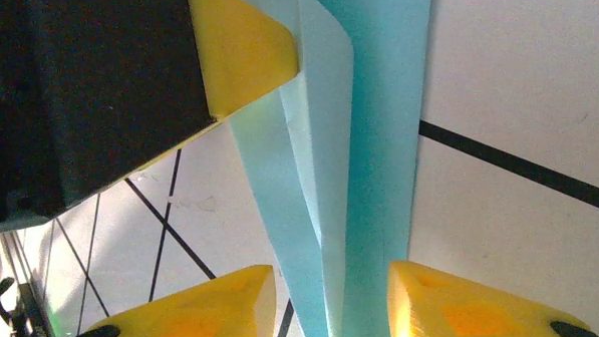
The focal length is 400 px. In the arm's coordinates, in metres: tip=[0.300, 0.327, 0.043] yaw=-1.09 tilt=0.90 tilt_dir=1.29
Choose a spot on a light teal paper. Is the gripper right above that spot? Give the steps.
Light teal paper: pixel (277, 153)
Going straight down, the gripper lands at: (398, 263)
Error right in the picture ≈ -0.052 m
Error up in the picture ≈ 0.035 m
Picture right, in the arm's axes = (cos(yaw), sin(yaw)) = (cos(-1.09), sin(-1.09)) = (0.462, -0.887)
Picture up, in the arm's axes = (-sin(yaw), cos(yaw)) = (0.887, 0.462)
Move = error right · picture right + error up · picture up = -0.052 · (0.462, -0.887) + 0.035 · (0.887, 0.462) = (0.007, 0.062) m
Goal = tip + move = (0.300, 0.327) + (0.007, 0.062) = (0.307, 0.389) m
Length of the move = √(0.007² + 0.062²) = 0.062 m
Lined up (within 0.02 m)? 0.062 ≥ 0.02, so no
